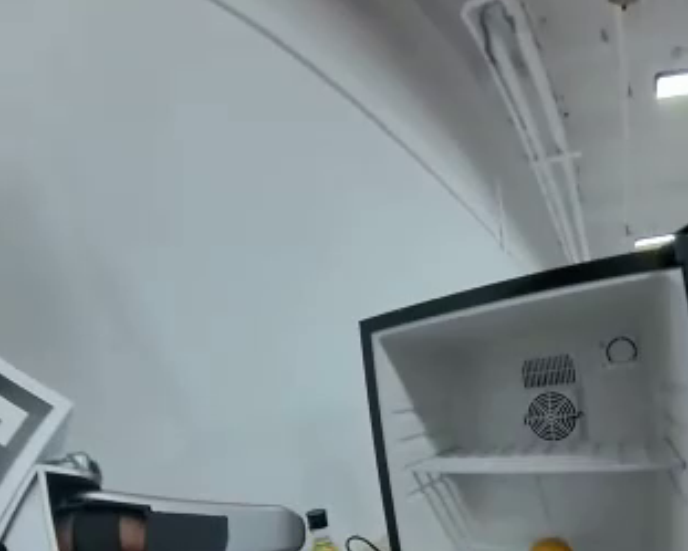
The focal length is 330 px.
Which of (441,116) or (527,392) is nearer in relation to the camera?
(527,392)

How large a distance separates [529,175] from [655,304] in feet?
9.985

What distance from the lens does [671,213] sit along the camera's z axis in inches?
115.71

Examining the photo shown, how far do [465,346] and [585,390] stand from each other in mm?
202

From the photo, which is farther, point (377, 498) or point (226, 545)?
point (377, 498)

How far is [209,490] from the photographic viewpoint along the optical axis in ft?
1.573

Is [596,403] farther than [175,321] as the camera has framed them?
No

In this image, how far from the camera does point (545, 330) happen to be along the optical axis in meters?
0.428

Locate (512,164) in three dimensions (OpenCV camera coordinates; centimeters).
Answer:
(137.6, -104.5, 275.4)

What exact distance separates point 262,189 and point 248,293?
0.786ft

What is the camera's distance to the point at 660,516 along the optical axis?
233 millimetres

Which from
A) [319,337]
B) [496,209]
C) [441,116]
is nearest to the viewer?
[319,337]

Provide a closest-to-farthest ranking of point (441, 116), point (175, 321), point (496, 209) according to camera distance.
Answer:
point (175, 321)
point (441, 116)
point (496, 209)

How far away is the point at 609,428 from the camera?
0.331 metres

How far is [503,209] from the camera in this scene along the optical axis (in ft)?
7.865

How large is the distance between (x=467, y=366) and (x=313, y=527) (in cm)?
36.2

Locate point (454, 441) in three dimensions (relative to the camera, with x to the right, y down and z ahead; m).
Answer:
(0.169, 0.263, 0.470)

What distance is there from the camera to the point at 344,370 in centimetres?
79.0

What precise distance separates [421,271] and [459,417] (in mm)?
769

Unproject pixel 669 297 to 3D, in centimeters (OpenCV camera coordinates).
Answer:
(28.3, -0.3, 21.2)

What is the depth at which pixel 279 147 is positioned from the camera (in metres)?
0.852

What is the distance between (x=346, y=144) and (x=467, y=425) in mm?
882

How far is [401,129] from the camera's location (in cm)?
136.8
